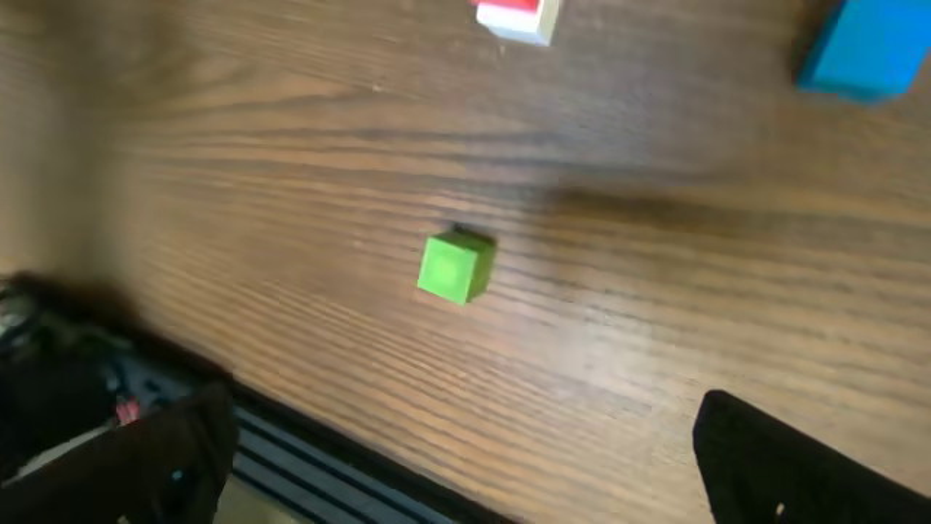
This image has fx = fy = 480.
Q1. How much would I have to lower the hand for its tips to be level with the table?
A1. approx. 13.8 centimetres

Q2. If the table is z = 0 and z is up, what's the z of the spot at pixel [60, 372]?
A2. approx. 6.0 centimetres

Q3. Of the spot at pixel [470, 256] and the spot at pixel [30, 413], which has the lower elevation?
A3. the spot at pixel [470, 256]

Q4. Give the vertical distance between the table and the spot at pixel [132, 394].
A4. approx. 2.0 centimetres

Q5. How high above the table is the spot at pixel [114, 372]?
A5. approx. 2.8 centimetres

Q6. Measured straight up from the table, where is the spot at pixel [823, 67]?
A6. approx. 2.6 centimetres

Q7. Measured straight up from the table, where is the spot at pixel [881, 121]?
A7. approx. 0.0 centimetres

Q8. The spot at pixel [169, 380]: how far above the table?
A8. approx. 1.6 centimetres

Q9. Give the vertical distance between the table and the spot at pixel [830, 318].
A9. approx. 0.0 centimetres

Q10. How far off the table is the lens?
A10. approx. 22.3 centimetres

